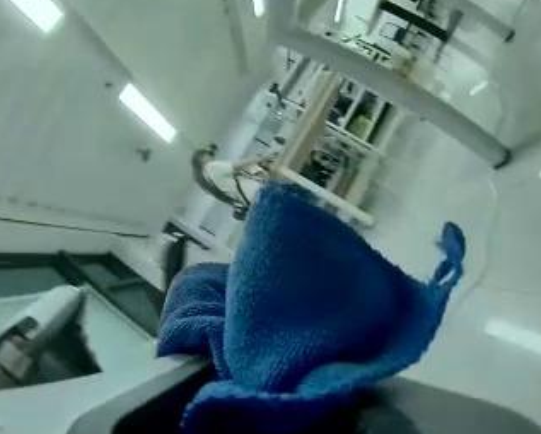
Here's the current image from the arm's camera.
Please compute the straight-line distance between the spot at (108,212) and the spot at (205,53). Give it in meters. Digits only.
2.65

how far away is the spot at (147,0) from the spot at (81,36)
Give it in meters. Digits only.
0.82

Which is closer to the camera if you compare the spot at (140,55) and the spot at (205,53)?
spot at (140,55)

